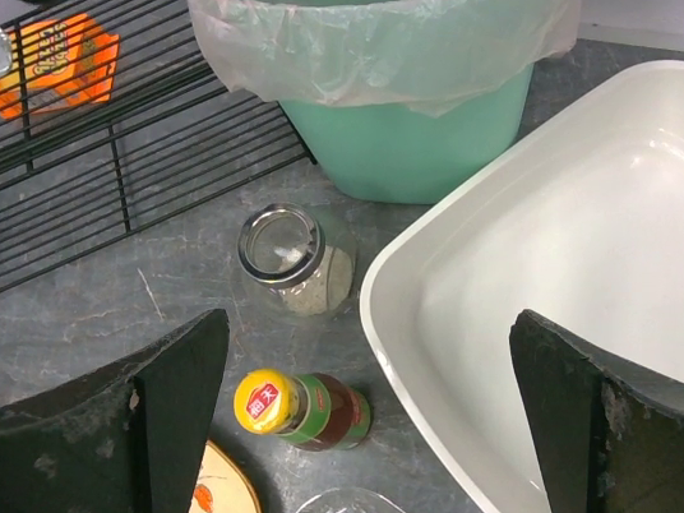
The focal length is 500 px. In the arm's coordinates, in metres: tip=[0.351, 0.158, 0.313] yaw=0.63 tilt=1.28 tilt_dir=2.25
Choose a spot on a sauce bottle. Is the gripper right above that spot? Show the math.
Sauce bottle: pixel (313, 411)
Going straight down, the gripper lands at: (427, 407)
Error right in the picture ~ -0.061 m
Error up in the picture ~ -0.009 m
Picture right, in the arm's axes = (cos(yaw), sin(yaw)) = (cos(0.63), sin(0.63)) = (0.808, 0.589)
Picture up, in the arm's axes = (-sin(yaw), cos(yaw)) = (-0.589, 0.808)
Move = error right * picture right + error up * picture up = -0.061 * (0.808, 0.589) + (-0.009) * (-0.589, 0.808) = (-0.044, -0.043) m
New position = tip + move = (0.351, 0.158) + (-0.044, -0.043) = (0.307, 0.115) m
Length of the move = sqrt((-0.044)**2 + (-0.043)**2) = 0.062 m
Lined up (within 0.02 m)? 0.062 >= 0.02, so no
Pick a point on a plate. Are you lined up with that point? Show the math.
Plate: pixel (629, 223)
Going straight down, the gripper lands at: (427, 407)
Error right in the picture ~ 0.184 m
Error up in the picture ~ 0.158 m
Picture right, in the arm's axes = (cos(yaw), sin(yaw)) = (cos(0.63), sin(0.63)) = (0.808, 0.589)
Picture up, in the arm's axes = (-sin(yaw), cos(yaw)) = (-0.589, 0.808)
Move = error right * picture right + error up * picture up = 0.184 * (0.808, 0.589) + 0.158 * (-0.589, 0.808) = (0.056, 0.236) m
New position = tip + move = (0.351, 0.158) + (0.056, 0.236) = (0.407, 0.394) m
Length of the move = sqrt(0.056**2 + 0.236**2) = 0.243 m
Lined up (within 0.02 m)? 0.243 >= 0.02, so no
